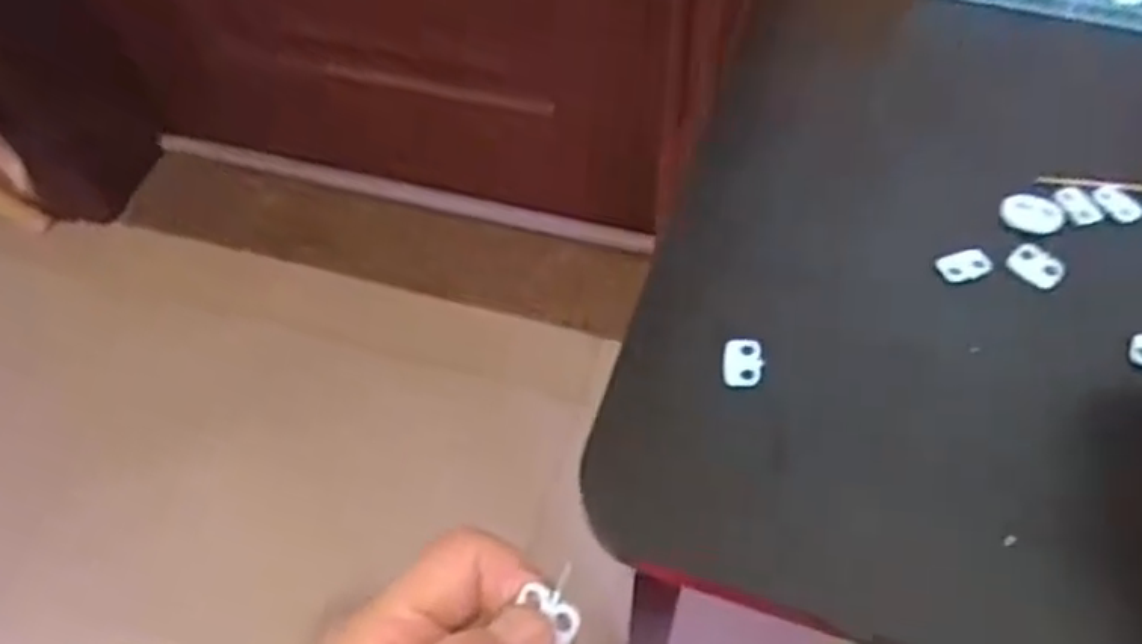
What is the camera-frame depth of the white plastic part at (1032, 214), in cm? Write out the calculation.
Opposite edges: (999, 206), (1065, 222)
Actual size parallel to the image plane ≈ 2.7 cm
Apparent size = √((1065 - 999)² + (222 - 206)²) = 68 px
Focal length ≈ 890 px
Distance = focal length · actual size / apparent size = 890 · 2.7 / 68 = 35.3 cm
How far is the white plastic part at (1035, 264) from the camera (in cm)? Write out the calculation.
Opposite edges: (1011, 252), (1060, 282)
Actual size parallel to the image plane ≈ 2.2 cm
Apparent size = √((1060 - 1011)² + (282 - 252)²) = 57 px
Distance = focal length · actual size / apparent size = 890 · 2.2 / 57 = 34.4 cm
